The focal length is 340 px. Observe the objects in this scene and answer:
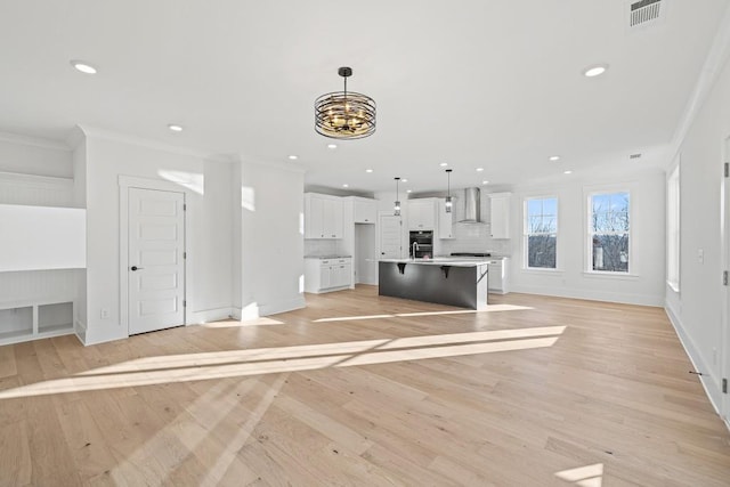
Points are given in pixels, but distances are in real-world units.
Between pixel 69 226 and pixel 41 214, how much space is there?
344 mm

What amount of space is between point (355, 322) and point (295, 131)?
9.72ft

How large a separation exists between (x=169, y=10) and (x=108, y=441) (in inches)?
109

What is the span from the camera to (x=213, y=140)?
4.71m

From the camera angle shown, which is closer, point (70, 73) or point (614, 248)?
point (70, 73)

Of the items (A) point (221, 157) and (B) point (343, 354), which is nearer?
(B) point (343, 354)

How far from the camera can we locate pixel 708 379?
2.87 m

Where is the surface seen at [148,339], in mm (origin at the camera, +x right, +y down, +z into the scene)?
(-2875, 1274, 4512)

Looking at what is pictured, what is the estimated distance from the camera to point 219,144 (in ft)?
16.0

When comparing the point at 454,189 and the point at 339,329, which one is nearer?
the point at 339,329

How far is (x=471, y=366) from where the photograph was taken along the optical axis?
3.51 metres

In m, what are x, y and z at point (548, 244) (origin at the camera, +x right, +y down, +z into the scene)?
(4.29, 0.03, 7.95)

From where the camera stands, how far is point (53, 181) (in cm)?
461

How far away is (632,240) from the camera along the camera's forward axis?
6777 millimetres

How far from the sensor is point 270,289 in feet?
19.6

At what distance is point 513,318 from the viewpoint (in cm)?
555

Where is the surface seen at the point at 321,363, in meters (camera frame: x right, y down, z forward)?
(-0.47, 1.28, 3.63)

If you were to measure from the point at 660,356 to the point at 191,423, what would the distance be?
4.74 meters

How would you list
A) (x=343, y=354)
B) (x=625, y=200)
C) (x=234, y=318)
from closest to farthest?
(x=343, y=354) < (x=234, y=318) < (x=625, y=200)

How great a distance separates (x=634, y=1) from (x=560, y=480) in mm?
2736

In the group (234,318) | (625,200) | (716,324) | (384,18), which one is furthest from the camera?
(625,200)

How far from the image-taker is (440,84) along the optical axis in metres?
3.02

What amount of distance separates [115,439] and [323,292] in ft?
19.7
